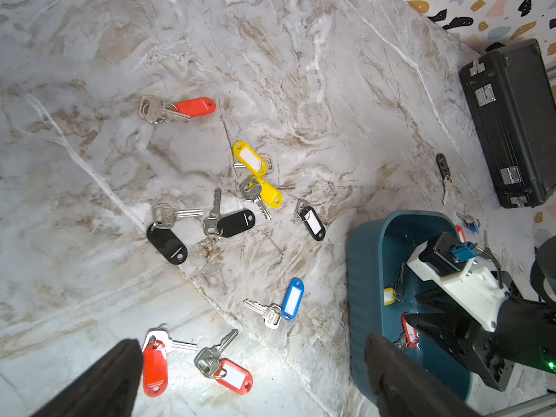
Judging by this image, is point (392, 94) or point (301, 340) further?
point (392, 94)

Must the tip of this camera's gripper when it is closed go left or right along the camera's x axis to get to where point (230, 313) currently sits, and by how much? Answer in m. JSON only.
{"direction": "left", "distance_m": 0.044}

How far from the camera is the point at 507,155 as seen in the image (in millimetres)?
522

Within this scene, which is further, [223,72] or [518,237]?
[518,237]

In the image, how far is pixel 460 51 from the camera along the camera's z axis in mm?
554

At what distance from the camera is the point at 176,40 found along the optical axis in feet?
0.862

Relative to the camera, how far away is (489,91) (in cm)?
50.8

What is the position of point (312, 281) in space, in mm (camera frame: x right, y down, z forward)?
(42, 91, 310)

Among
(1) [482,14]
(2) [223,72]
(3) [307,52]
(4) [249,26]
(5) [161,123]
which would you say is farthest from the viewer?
(1) [482,14]

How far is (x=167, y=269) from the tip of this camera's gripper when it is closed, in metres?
0.171

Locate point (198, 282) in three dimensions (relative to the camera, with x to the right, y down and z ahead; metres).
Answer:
(-0.086, 0.075, 0.241)

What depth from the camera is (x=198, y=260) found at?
0.802 ft

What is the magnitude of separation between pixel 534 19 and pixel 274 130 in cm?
64.1

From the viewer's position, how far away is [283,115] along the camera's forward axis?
32.0cm

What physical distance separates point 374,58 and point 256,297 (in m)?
0.408

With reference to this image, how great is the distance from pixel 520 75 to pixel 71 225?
762 millimetres

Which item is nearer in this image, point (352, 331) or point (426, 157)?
point (352, 331)

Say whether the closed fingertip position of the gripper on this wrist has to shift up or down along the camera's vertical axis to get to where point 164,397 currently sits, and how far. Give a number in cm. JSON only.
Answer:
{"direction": "down", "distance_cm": 11.9}

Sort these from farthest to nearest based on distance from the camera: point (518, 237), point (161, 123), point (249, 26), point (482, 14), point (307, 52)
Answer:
point (518, 237), point (482, 14), point (307, 52), point (249, 26), point (161, 123)

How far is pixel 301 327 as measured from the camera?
0.294 meters

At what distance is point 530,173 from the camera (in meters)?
0.506

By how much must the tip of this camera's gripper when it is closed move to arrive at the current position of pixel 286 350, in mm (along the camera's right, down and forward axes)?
(19, 107, 188)

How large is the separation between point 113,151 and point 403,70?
1.595ft

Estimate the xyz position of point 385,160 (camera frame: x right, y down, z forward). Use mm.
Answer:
(171, -72, 403)

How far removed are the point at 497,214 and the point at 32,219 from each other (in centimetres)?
77.1

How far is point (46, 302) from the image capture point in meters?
0.179

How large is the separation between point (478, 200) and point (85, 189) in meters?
0.665
